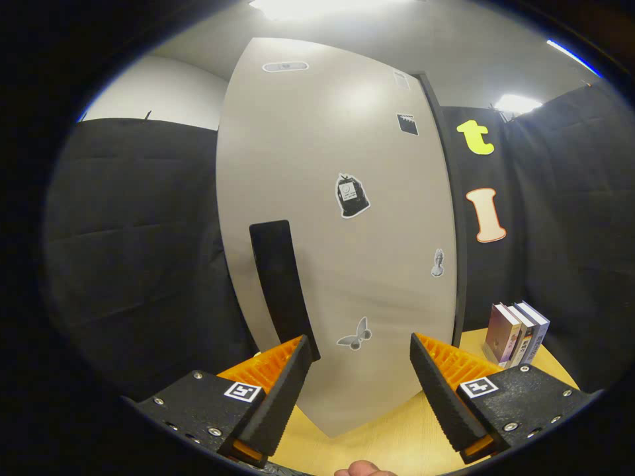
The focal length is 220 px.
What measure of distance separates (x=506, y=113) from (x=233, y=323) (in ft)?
6.775

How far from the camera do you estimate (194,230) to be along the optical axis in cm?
99.1

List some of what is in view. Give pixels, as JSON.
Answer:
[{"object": "cabinet door", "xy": [337, 231]}]

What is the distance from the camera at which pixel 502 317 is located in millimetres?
376

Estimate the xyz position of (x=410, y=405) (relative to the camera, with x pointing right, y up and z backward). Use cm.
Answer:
(21.6, -52.3, -37.1)

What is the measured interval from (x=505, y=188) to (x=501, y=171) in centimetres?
10.6

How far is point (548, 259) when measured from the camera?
537 millimetres

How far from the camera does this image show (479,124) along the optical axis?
78.6 centimetres

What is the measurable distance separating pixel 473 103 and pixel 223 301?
1926mm

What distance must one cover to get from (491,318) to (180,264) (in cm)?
125.3

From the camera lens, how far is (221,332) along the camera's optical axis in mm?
910

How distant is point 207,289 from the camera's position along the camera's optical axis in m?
0.951

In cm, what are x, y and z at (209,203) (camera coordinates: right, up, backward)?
(-61.9, 21.9, -110.7)

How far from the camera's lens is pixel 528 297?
621mm

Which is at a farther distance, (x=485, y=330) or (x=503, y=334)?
(x=485, y=330)

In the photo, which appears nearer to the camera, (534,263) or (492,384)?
(492,384)

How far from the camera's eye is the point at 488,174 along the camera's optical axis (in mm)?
779

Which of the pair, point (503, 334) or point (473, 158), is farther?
point (473, 158)
